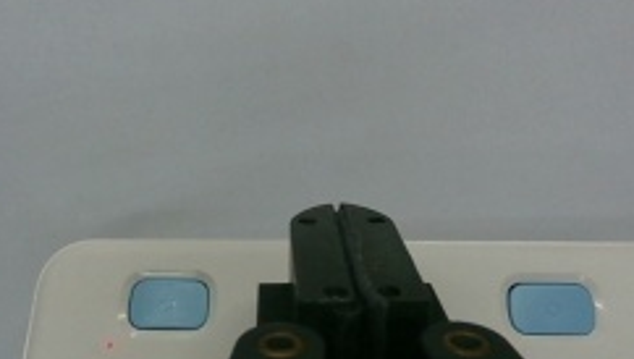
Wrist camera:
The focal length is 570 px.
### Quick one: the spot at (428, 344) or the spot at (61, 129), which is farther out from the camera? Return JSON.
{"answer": "spot at (61, 129)"}

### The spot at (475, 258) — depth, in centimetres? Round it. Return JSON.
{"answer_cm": 13}

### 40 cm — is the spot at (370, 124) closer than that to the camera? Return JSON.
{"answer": true}

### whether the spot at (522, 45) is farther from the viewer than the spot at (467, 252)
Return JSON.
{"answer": true}

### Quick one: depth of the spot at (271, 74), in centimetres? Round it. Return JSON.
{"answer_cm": 19}

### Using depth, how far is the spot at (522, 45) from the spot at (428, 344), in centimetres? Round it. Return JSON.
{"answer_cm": 15}

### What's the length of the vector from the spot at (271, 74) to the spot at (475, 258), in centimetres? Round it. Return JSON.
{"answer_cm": 9}

